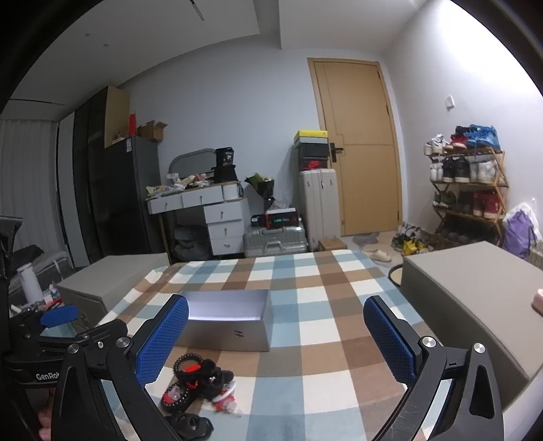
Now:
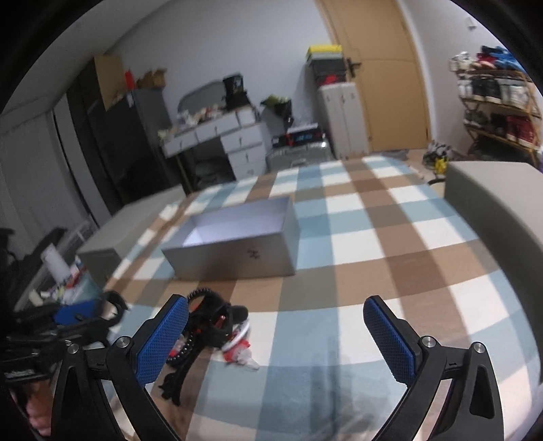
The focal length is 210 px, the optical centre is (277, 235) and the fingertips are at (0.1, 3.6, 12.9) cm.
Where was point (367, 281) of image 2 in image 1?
[325, 358]
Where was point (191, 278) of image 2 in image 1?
[181, 344]
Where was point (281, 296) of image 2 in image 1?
[258, 366]
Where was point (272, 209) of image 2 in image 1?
[252, 298]
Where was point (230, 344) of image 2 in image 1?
[221, 397]
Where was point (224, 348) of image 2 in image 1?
[215, 400]
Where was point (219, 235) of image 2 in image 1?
[207, 314]
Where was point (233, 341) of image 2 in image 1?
[224, 394]
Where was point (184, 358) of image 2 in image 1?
[179, 406]
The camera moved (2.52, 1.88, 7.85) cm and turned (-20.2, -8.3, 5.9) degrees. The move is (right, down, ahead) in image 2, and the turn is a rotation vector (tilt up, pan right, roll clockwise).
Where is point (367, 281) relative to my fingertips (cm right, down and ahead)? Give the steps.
Same point in image 1: (325, 358)
Lens distortion: too large to triangulate
Depth ≈ 21.4 cm
Right of the camera ≈ 10.0 cm
Down from the camera ≈ 5.0 cm
Offset = (right, down, depth) − fingertips = (10.0, 5.0, 21.4) − (0.1, 3.6, 12.9) = (9.9, 1.4, 8.5) cm
Would closing now pinch that exact spot? no
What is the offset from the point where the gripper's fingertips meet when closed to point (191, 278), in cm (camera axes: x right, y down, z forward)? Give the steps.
Same point in image 1: (181, 344)
Lens distortion: too large to triangulate
Depth ≈ 29.2 cm
Right of the camera ≈ -12.8 cm
Down from the camera ≈ 6.4 cm
Offset = (right, down, depth) − fingertips = (-12.8, 6.4, 29.2) − (0.1, 3.6, 12.9) = (-12.9, 2.8, 16.3) cm
Would closing now pinch that exact spot? no
